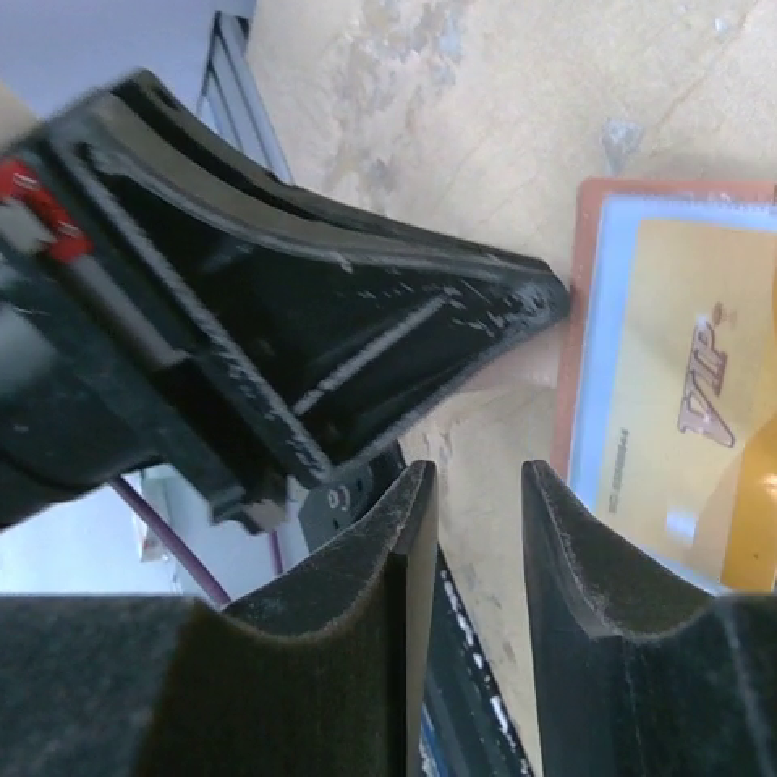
Along the approach direction, how far must the gripper still advance to reach the beige credit card at (737, 290), in cm? Leave out the unit.
Answer: 5.0
lateral delta fingertips to the beige credit card at (737, 290)
Measure in cm. Leave out the unit. Count left as positive.
Answer: -6.5
